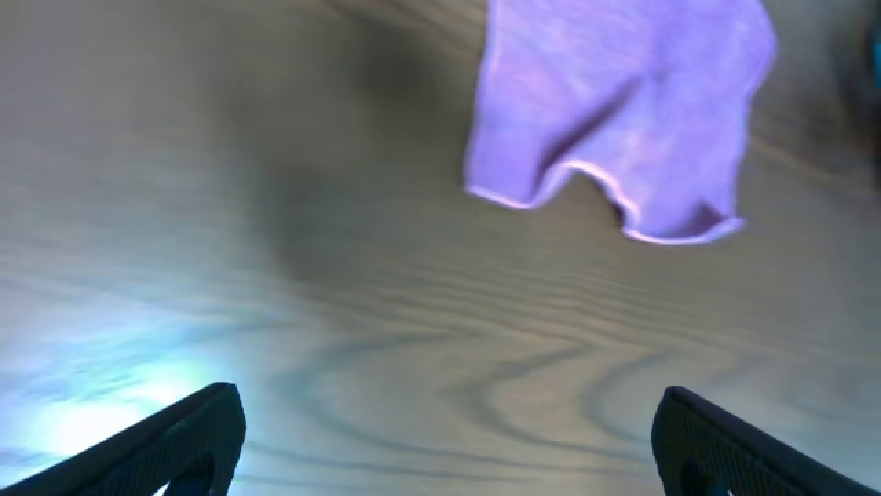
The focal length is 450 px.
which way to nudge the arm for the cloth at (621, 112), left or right right
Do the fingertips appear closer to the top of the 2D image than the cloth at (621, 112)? no
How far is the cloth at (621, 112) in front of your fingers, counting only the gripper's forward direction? 0.247 meters
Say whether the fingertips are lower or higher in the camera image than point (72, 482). higher
